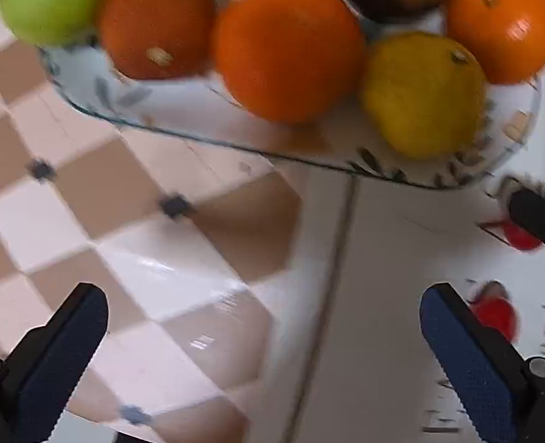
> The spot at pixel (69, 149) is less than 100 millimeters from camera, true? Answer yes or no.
No
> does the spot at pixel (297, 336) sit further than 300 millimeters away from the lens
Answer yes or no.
No
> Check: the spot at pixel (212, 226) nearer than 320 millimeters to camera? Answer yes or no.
Yes
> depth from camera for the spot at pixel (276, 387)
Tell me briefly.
Roughly 188 millimeters from the viewpoint.
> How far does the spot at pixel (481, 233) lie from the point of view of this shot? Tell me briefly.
The depth is 189 millimeters.
